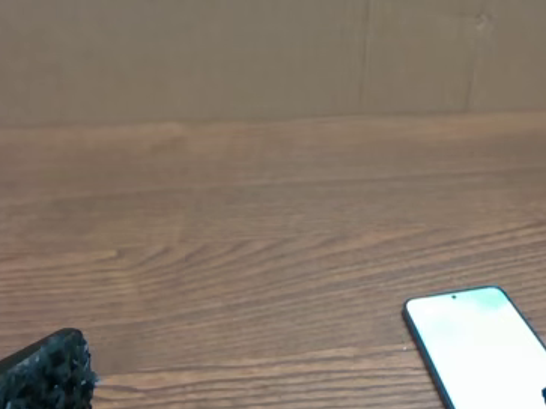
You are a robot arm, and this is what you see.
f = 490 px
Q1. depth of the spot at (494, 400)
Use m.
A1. 0.262 meters

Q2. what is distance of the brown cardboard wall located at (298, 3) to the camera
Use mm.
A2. 555 millimeters

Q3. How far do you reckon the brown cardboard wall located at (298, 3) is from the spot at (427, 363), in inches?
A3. 16.8 inches

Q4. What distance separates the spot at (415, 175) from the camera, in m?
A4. 0.491 meters

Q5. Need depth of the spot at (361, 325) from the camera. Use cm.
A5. 32.5 centimeters

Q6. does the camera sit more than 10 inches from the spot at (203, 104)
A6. Yep

